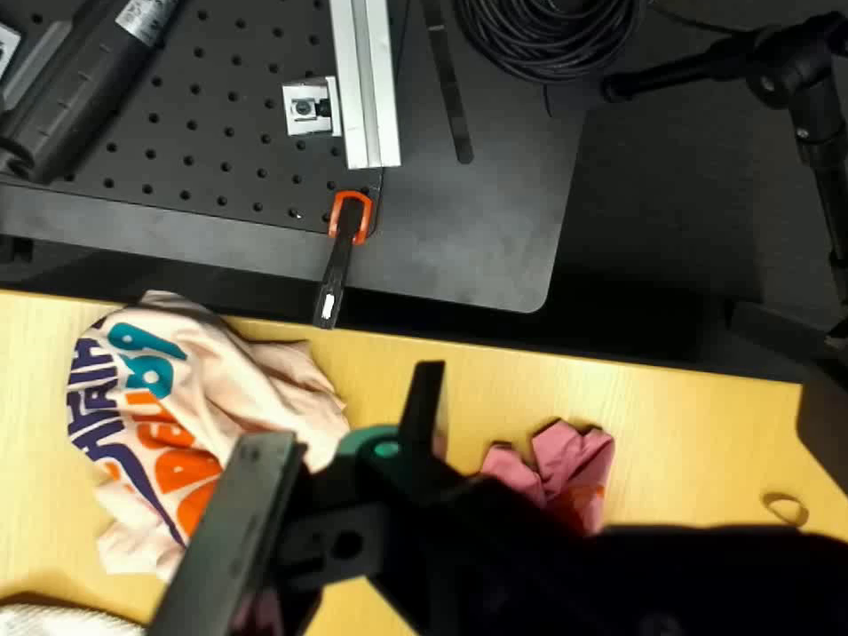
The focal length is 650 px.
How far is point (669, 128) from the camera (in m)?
1.31
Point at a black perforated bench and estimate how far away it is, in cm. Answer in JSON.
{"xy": [209, 113], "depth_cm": 48.2}
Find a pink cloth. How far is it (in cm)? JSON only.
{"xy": [566, 467], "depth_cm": 59.6}
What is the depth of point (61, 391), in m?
0.50
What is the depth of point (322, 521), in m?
0.10
